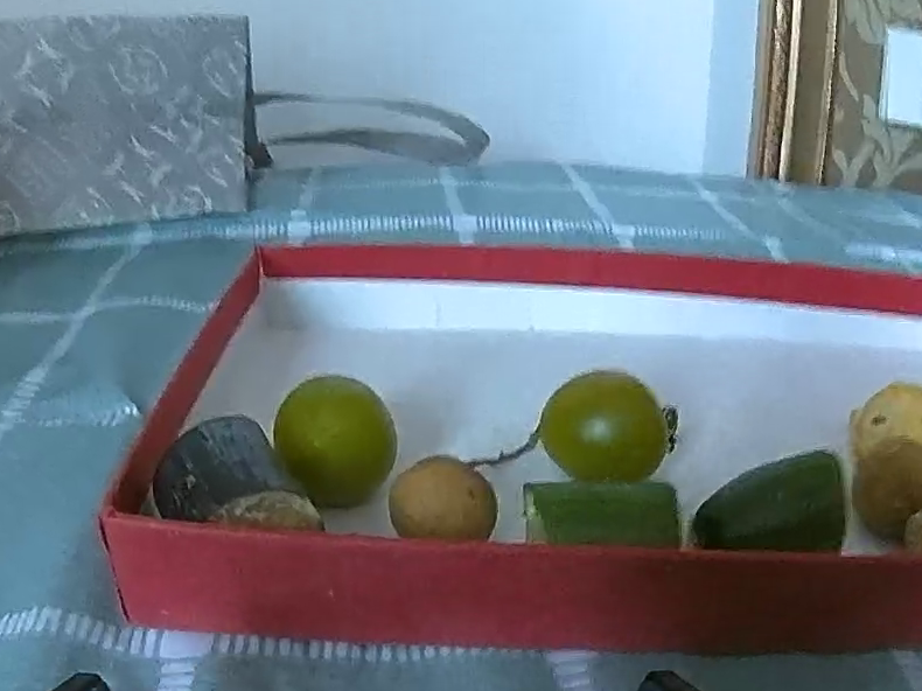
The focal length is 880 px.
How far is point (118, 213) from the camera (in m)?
0.47
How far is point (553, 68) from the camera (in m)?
0.73
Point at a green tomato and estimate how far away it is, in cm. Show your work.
Position in the image: (601, 421)
Edges: (539, 426), (670, 426)
Size in the image = 670 - 539 = 131 px
Real size ≈ 3.8 cm
Depth = focal length × real size / size in the image = 880 × 3.8 / 131 = 25.5 cm
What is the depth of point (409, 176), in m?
0.57
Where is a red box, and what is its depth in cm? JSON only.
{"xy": [180, 574], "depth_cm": 19.4}
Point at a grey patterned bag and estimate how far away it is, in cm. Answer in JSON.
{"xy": [69, 121], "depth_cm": 45.3}
